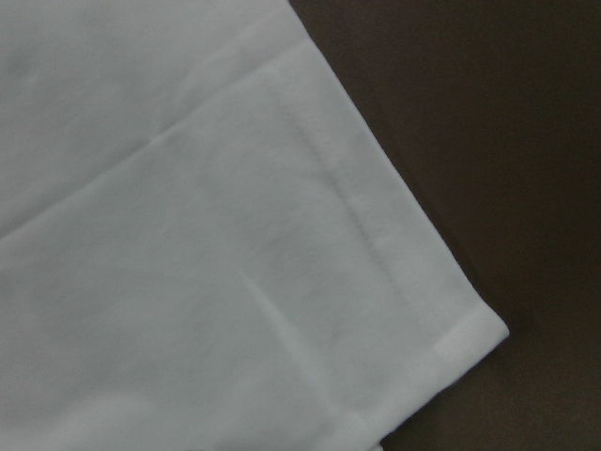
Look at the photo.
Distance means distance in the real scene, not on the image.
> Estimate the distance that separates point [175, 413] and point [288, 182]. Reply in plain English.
Best guess: 8.9 centimeters.
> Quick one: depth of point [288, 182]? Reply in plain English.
Looks like 15.1 centimeters.
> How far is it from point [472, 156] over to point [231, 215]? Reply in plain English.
Just about 8.9 centimeters.
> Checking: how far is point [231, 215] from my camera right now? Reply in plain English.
Looks like 15.0 centimeters.
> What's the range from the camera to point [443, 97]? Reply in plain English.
Somewhere near 15.6 centimeters.
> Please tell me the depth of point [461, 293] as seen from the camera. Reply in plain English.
Looks like 15.6 centimeters.
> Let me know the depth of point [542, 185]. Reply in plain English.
I'd estimate 15.9 centimeters.
